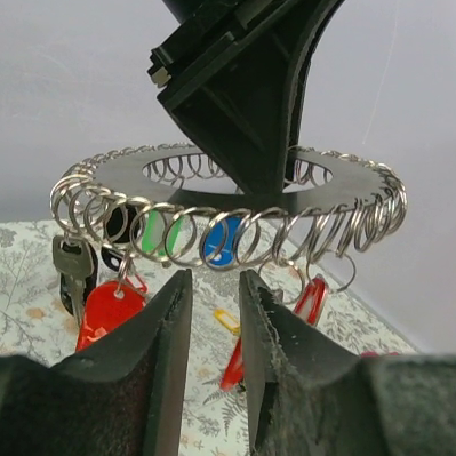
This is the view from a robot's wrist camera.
Rotate the picture 90 degrees clockwise. Does the red tag at <109, 309> end up above or below the blue tag at <223, 258>?
above
To reach the blue tag at <223, 258> starting at the red tag at <109, 309>, which would be the wrong way to move in the image, right or left?
left
